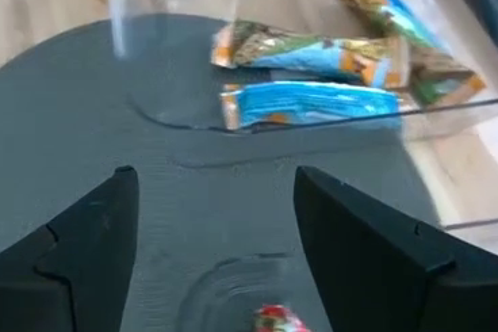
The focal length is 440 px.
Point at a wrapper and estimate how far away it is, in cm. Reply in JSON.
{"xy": [284, 102], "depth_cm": 29.0}
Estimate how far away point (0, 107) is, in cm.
32.8
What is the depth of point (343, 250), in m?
0.081
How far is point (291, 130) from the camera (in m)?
0.310
